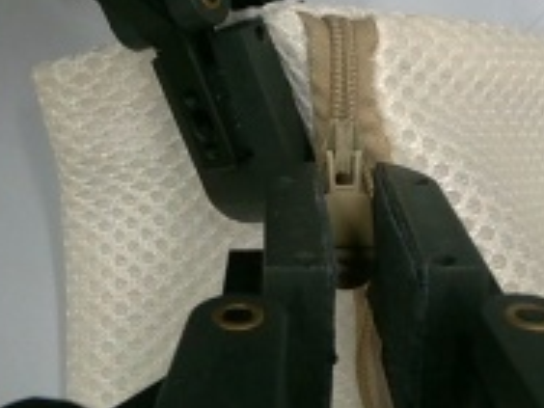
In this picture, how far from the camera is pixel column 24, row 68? Approximately 0.17 metres
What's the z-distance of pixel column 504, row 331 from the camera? Approximately 0.06 metres
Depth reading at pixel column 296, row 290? Approximately 0.07 metres
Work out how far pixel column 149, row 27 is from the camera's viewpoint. Approximately 0.10 metres
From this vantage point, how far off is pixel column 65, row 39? Approximately 0.17 metres
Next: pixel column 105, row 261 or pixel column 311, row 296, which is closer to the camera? Pixel column 311, row 296
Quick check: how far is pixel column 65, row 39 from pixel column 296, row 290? Approximately 0.13 metres
